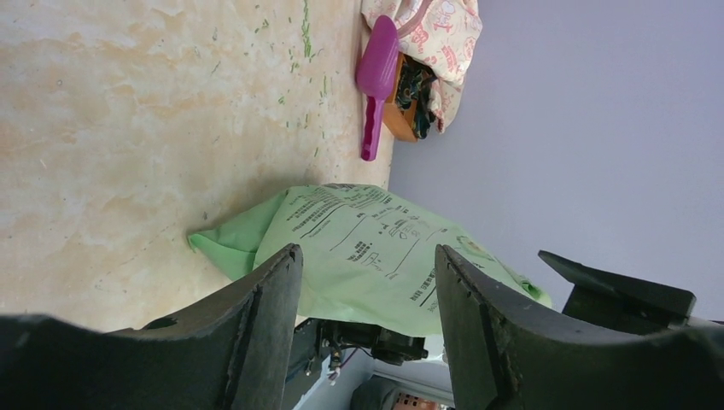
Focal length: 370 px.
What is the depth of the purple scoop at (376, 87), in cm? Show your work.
True size ≈ 5.4 cm
Opposite edges: (358, 85), (392, 90)
Apparent size = √((392 - 358)² + (90 - 85)²) = 34 px
Depth = focal length · true size / apparent size = 370 · 5.4 / 34 = 58.8 cm
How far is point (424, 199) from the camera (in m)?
0.926
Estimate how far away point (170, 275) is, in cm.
28.0
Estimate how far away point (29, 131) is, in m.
0.181
